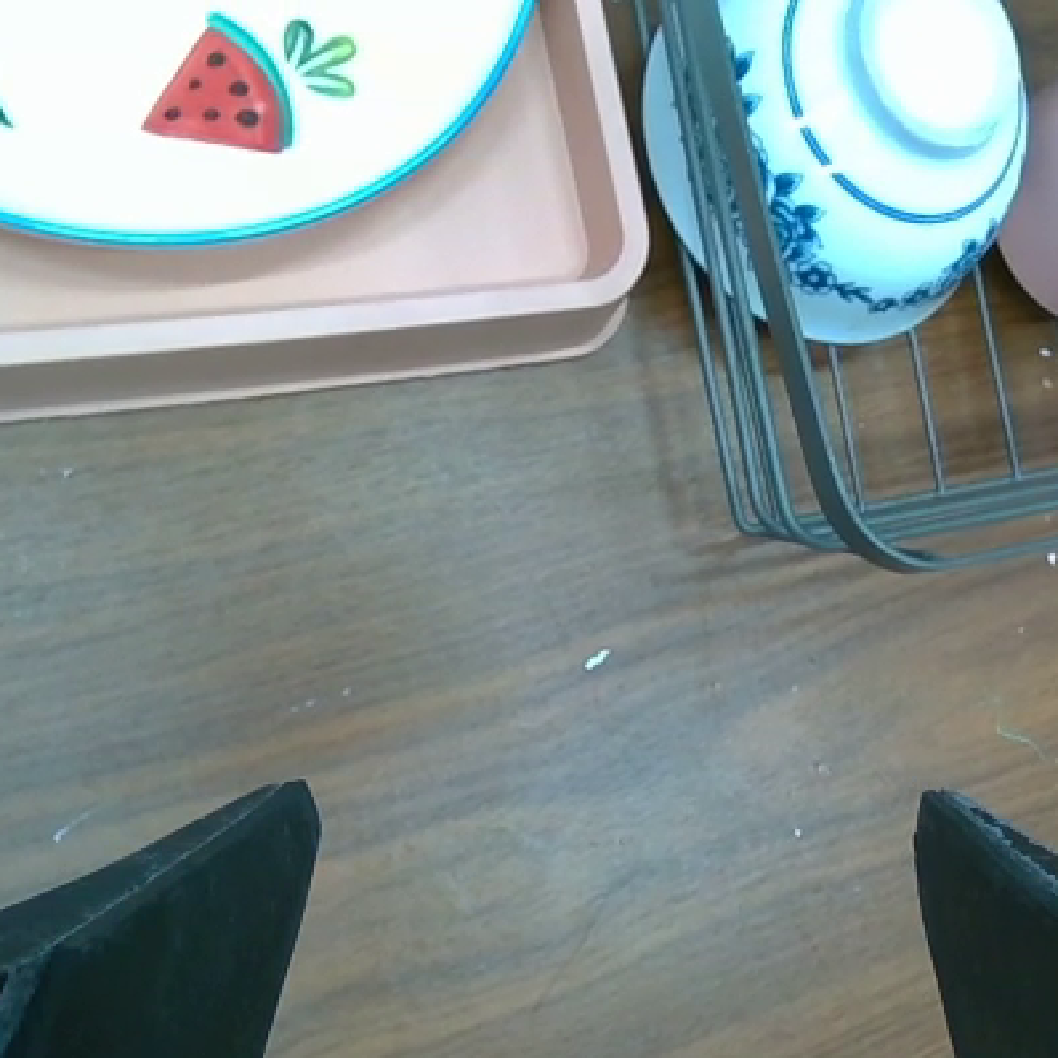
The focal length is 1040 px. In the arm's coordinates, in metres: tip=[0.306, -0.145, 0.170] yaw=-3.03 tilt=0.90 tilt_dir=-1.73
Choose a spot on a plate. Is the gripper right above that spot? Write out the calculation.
Plate: pixel (110, 115)
Spot straight below the gripper: (455, 727)
Gap right in the picture: about -0.087 m
Gap up in the picture: about 0.149 m
Picture right, in the arm's axes = (cos(yaw), sin(yaw)) = (cos(-3.03), sin(-3.03)) = (-0.994, -0.111)
Picture up, in the arm's axes = (-sin(yaw), cos(yaw)) = (0.111, -0.994)
Move = gap right * picture right + gap up * picture up = -0.087 * (-0.994, -0.111) + 0.149 * (0.111, -0.994) = (0.103, -0.138) m
Goal = tip + move = (0.306, -0.145) + (0.103, -0.138) = (0.409, -0.283) m
Distance to move = sqrt(0.103^2 + (-0.138)^2) = 0.172 m
Lined up (within 0.02 m)? 0.172 >= 0.02, so no
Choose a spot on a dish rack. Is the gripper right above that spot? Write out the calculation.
Dish rack: pixel (1003, 466)
Spot straight below the gripper: (455, 727)
Gap right in the picture: about 0.189 m
Gap up in the picture: about 0.088 m
Picture right, in the arm's axes = (cos(yaw), sin(yaw)) = (cos(-3.03), sin(-3.03)) = (-0.994, -0.111)
Picture up, in the arm's axes = (-sin(yaw), cos(yaw)) = (0.111, -0.994)
Move = gap right * picture right + gap up * picture up = 0.189 * (-0.994, -0.111) + 0.088 * (0.111, -0.994) = (-0.178, -0.108) m
Goal = tip + move = (0.306, -0.145) + (-0.178, -0.108) = (0.128, -0.253) m
Distance to move = sqrt((-0.178)^2 + (-0.108)^2) = 0.208 m
Lined up (within 0.02 m)? 0.208 >= 0.02, so no
